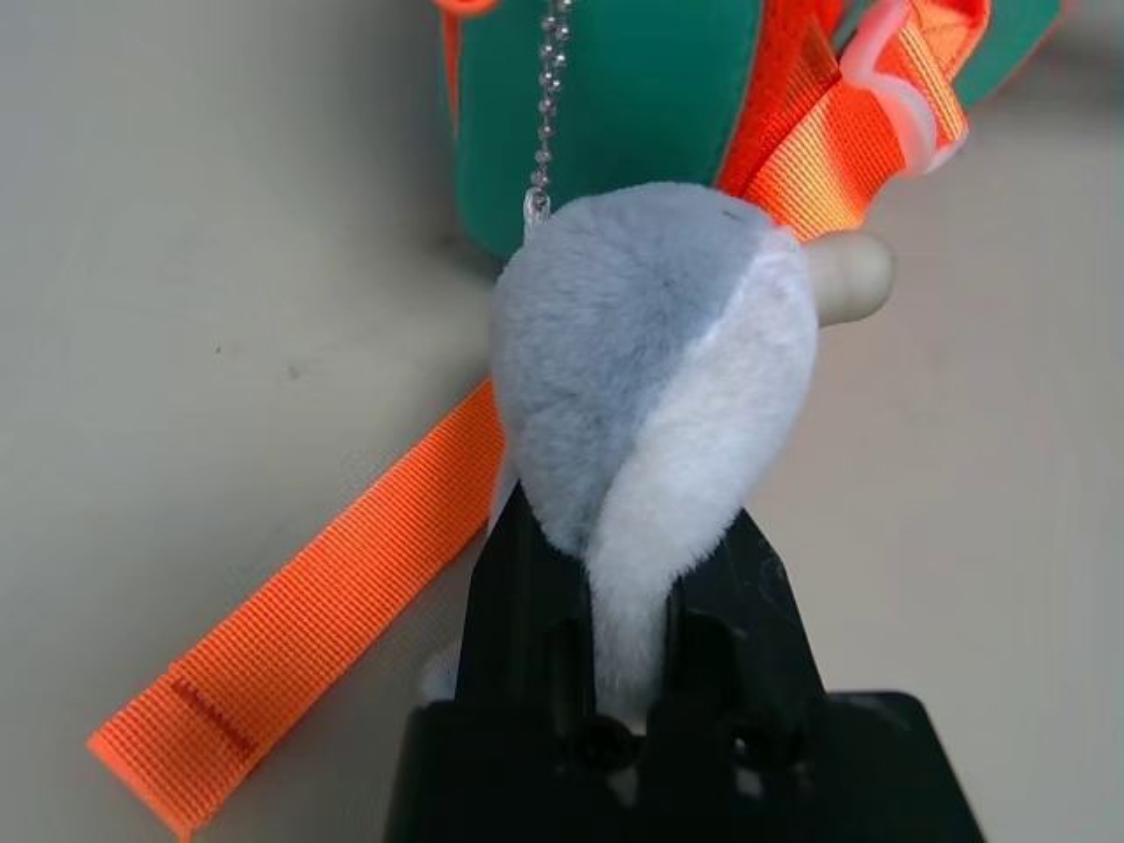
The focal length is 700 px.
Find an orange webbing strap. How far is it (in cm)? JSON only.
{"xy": [188, 738], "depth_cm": 11.8}
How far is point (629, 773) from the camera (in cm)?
5.9
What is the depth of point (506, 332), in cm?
9.2
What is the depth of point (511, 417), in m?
0.09
